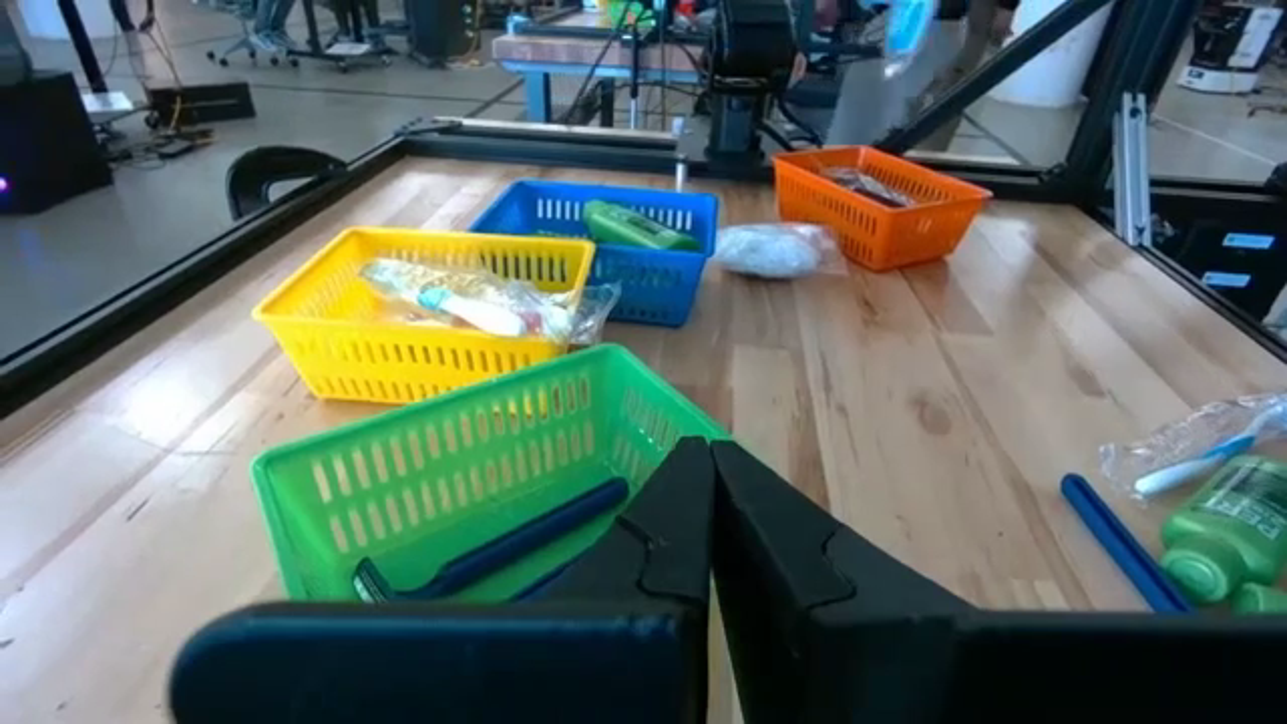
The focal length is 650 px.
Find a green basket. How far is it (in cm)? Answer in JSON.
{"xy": [399, 489], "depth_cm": 25.7}
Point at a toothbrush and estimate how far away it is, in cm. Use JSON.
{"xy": [1173, 475], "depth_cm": 31.5}
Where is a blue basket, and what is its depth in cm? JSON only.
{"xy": [537, 208], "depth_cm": 49.6}
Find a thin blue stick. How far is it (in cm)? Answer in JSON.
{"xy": [1123, 550], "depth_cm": 27.2}
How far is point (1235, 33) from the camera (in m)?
4.021
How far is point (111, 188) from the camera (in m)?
2.768
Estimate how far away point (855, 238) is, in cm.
52.2
